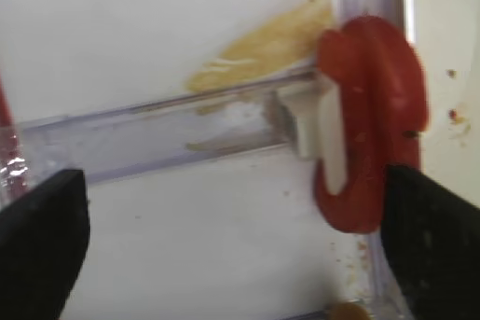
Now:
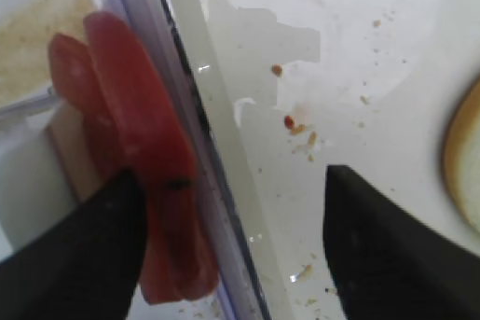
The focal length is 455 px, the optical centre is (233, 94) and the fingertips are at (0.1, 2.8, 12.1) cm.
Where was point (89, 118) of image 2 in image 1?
[346, 87]
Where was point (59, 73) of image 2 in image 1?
[325, 56]
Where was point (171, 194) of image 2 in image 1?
[404, 140]
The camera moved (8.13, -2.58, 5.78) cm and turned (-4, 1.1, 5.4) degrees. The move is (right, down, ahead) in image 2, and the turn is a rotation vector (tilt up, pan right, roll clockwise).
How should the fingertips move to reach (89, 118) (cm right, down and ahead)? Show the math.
Match in image 1: (346, 87)
Lens distortion: small
With the camera's turn undone = (346, 87) rotated by (4, -1.1, -5.4) degrees = (335, 45)
Disparity in x = 335 - 89 = 246 px
Pixels from centre = 335 - 233 = 102 px
Depth = (focal length * move right - pixels from centre * move ahead) / disparity = (455 * 8.13 - 102 * 5.78) / 246 = (3699.15 - 589.56) / 246 = 3109.59 / 246 = 12.6 cm
Right of the camera = (x - centre x) * depth / focal length = (89 - 233) * 12.6 / 455 = -4.0 cm
Down from the camera = (y - centre y) * depth / focal length = (118 - 94) * 12.6 / 455 = 0.7 cm
From the fingertips = (right, down, depth) - fingertips = (-4.0, 0.7, 12.6) - (0.1, 2.8, 12.1) = (-4.1, -2.1, 0.5) cm
Is that point where the fingertips would close? no
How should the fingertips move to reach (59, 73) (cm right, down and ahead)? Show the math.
Match in image 1: (325, 56)
Lens distortion: small
With the camera's turn undone = (325, 56) rotated by (4, -1.1, -5.4) degrees = (311, 16)
Disparity in x = 311 - 59 = 252 px
Pixels from centre = 311 - 233 = 78 px
Depth = (focal length * move right - pixels from centre * move ahead) / disparity = (455 * 8.13 - 78 * 5.78) / 252 = (3699.15 - 450.84) / 252 = 3248.31 / 252 = 12.9 cm
Right of the camera = (x - centre x) * depth / focal length = (59 - 233) * 12.9 / 455 = -4.9 cm
Down from the camera = (y - centre y) * depth / focal length = (73 - 94) * 12.9 / 455 = -0.6 cm
From the fingertips = (right, down, depth) - fingertips = (-4.9, -0.6, 12.9) - (0.1, 2.8, 12.1) = (-5.0, -3.4, 0.8) cm
Is that point where the fingertips would close? no
